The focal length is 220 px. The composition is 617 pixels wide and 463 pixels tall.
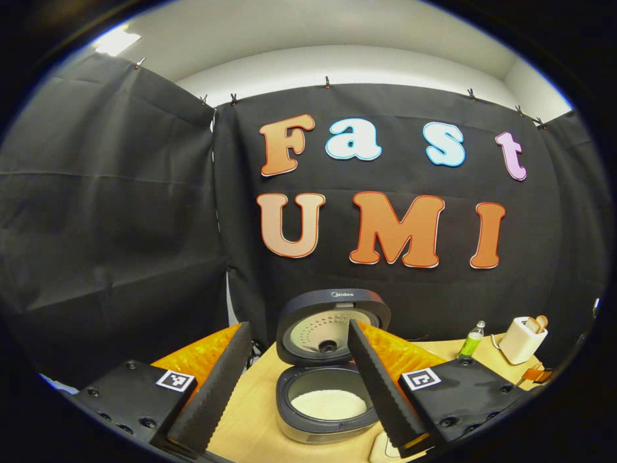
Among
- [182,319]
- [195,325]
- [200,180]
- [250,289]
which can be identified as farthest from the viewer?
[250,289]

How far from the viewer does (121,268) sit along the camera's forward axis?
0.480 m

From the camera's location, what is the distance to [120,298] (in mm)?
445

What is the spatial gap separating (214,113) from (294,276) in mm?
1163

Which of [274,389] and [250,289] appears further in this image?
[250,289]

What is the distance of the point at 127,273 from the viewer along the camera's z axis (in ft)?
1.647

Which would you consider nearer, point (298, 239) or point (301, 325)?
point (301, 325)

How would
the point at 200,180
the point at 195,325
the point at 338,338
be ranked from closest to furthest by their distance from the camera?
1. the point at 338,338
2. the point at 195,325
3. the point at 200,180

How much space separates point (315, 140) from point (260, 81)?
0.627 metres

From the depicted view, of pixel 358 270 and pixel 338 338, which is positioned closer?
pixel 338 338

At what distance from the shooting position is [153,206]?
64.2 cm

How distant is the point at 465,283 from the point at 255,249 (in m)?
1.018

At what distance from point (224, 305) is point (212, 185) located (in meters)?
0.745

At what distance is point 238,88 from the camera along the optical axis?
0.967 meters

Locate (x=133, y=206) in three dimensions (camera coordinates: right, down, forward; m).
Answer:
(-0.611, -0.105, 0.554)

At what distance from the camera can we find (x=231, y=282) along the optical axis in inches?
41.51

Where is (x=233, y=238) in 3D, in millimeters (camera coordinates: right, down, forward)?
(-380, 39, 1027)

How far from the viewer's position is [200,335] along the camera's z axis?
81.8cm

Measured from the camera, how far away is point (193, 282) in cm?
79.7

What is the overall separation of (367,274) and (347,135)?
678mm

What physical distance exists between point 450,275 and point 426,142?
633mm

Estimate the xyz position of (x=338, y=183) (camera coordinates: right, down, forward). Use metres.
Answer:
(0.124, -0.224, 0.844)

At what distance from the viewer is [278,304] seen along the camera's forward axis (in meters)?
1.027
